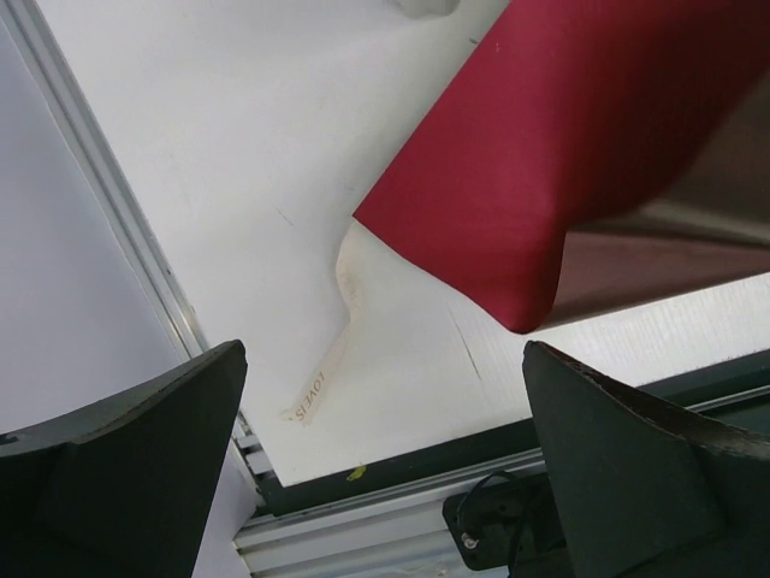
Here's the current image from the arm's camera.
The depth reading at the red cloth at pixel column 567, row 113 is 30.2 cm.
